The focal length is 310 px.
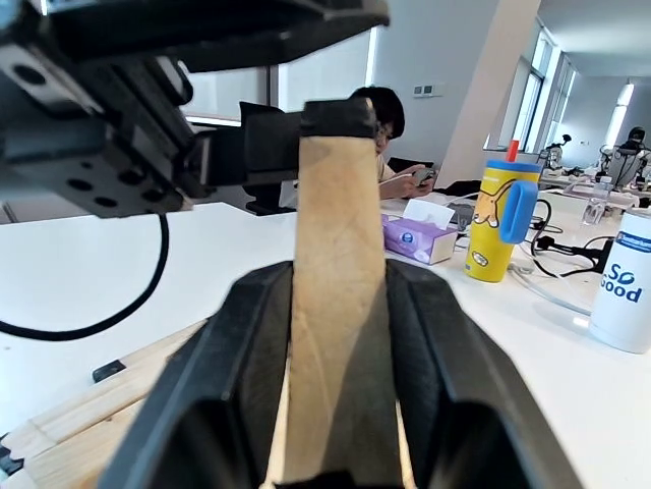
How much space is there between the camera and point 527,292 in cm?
52.4

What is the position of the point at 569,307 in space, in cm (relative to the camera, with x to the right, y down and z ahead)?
(37.2, 7.3, 48.0)

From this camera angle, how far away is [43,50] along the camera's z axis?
70mm

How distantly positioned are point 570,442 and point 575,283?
0.429 meters

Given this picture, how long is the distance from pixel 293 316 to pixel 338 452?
0.113 ft

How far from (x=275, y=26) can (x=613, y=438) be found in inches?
14.66

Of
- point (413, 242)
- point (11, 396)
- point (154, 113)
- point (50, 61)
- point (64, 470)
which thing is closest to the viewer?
point (50, 61)

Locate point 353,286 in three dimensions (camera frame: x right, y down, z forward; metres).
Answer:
(0.007, 0.008, 0.088)

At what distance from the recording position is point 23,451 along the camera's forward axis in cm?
19.1

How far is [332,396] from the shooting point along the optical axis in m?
0.078

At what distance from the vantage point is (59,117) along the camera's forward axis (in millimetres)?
85

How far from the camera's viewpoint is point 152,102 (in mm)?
107

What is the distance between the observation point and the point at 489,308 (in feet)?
1.504

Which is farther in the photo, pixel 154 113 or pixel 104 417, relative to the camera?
pixel 104 417

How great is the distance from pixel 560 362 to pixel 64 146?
451 millimetres

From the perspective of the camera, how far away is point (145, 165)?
0.322 feet

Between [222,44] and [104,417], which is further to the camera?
[104,417]
